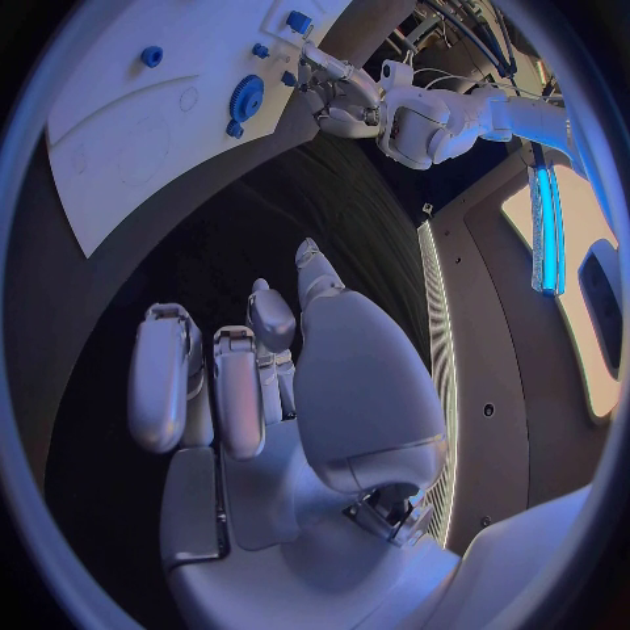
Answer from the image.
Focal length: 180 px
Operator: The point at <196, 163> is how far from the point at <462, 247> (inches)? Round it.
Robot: Roughly 96 inches in a straight line.
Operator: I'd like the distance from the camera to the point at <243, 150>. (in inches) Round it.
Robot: The point at <243, 150> sits about 12 inches away.
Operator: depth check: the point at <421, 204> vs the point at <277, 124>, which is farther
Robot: My answer is the point at <421, 204>.
